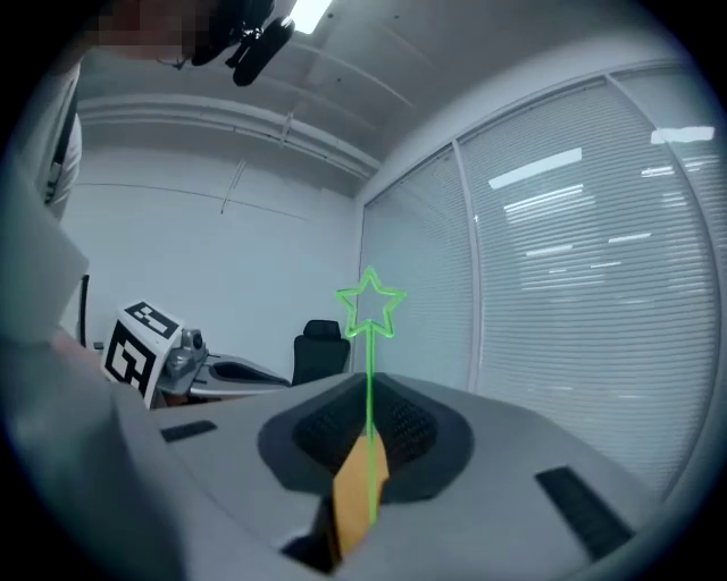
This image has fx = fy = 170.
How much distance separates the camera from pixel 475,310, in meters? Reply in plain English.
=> About 0.73 meters from the camera.
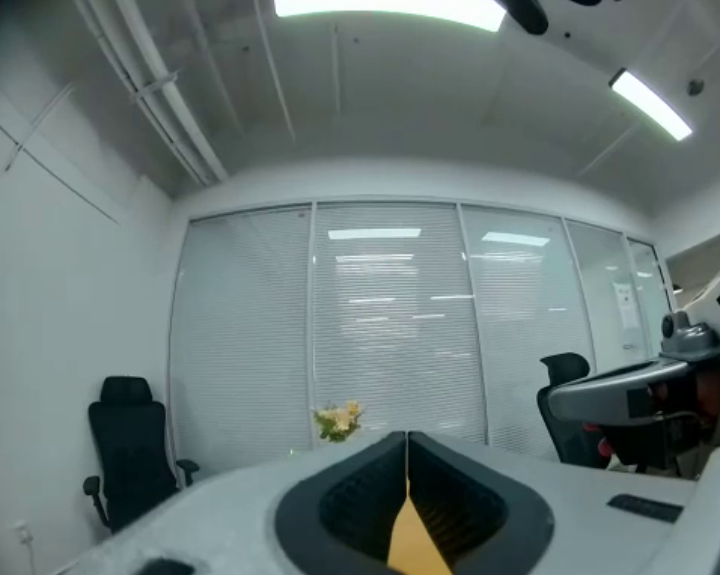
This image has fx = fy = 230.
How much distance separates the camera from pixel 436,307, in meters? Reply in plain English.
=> About 1.42 meters from the camera.
